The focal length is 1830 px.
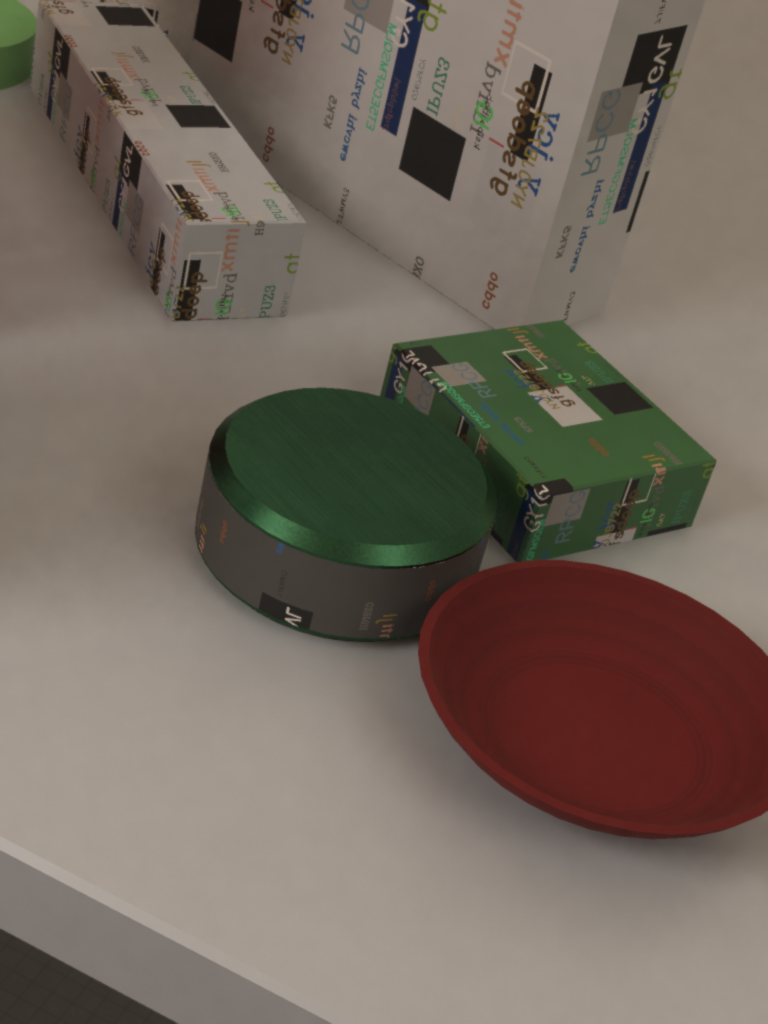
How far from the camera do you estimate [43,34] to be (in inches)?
28.98

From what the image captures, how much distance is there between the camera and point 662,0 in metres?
0.615

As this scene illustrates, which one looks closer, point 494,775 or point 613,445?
point 494,775

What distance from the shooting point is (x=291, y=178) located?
2.396 ft

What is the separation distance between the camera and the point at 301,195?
0.729 meters

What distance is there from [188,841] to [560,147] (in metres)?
0.299

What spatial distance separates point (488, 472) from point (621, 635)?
6.2 centimetres

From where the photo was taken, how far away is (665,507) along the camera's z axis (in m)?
0.584

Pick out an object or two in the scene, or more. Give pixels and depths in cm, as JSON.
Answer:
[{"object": "can", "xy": [341, 512], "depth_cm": 50.5}]

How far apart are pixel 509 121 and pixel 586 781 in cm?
26.3

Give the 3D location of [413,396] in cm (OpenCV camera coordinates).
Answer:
(1.0, -3.8, 59.5)

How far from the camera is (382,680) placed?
506mm

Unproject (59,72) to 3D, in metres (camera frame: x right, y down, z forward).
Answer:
(-0.128, -0.174, 0.722)

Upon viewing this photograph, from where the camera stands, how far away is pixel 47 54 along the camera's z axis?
0.734 meters

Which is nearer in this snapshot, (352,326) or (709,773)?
(709,773)

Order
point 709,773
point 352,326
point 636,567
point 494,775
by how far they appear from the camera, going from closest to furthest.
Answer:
1. point 494,775
2. point 709,773
3. point 636,567
4. point 352,326

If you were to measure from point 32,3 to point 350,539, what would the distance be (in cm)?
44.0

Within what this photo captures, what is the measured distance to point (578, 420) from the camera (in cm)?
58.4
